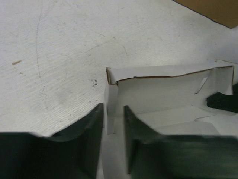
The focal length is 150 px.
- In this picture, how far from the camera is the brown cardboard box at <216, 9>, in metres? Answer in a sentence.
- From where the picture was taken, the brown cardboard box at <216, 9> is about 0.253 metres away.
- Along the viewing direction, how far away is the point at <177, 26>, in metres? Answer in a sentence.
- The point at <177, 26> lies at roughly 0.259 metres from the camera.
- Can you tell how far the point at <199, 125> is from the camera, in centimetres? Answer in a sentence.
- The camera sees the point at <199, 125> at a depth of 22.0 centimetres.
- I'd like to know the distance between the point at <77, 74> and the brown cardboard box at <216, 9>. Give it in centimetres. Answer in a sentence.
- Measured in 3D, the distance from the point at <77, 74> to the brown cardboard box at <216, 9> is 26.2 centimetres.
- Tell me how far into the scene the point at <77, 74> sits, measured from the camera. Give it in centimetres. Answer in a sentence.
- Relative to the camera, the point at <77, 74> sits at a depth of 21.3 centimetres.
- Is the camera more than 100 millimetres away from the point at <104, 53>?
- yes
